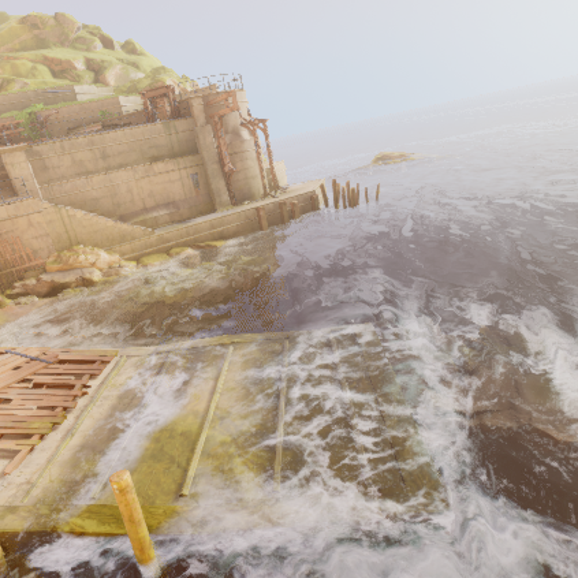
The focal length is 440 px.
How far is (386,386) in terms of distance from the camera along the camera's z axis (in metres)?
9.82

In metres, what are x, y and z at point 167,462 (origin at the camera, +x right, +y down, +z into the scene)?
(-2.36, 3.35, 7.98)

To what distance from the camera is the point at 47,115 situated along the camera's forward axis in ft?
95.4

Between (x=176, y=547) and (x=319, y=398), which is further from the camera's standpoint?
(x=319, y=398)

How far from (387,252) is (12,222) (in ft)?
60.8

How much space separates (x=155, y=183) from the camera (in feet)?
89.1

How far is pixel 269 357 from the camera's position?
11.7m

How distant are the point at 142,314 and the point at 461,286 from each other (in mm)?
12746

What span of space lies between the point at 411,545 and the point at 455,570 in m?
0.65

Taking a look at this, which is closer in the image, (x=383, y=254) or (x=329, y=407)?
(x=329, y=407)

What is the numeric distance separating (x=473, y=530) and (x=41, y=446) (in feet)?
27.8

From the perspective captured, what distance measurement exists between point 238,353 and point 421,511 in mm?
6824

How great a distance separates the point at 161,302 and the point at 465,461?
47.0 ft

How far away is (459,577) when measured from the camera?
20.3ft

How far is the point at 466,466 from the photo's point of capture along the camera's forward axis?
25.4 ft

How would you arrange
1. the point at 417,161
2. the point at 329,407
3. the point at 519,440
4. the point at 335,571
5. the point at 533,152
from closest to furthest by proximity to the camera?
the point at 335,571 < the point at 519,440 < the point at 329,407 < the point at 533,152 < the point at 417,161

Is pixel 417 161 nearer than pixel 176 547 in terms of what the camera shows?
No

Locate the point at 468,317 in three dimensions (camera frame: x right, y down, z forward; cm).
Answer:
(548, 96, 1410)

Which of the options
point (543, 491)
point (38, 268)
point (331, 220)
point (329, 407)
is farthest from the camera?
point (331, 220)

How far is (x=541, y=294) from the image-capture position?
14.9 meters

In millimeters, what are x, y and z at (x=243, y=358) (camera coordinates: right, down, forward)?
(-1280, 1941, 11799)

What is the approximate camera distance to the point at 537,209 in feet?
82.4

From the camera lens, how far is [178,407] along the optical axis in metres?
9.77
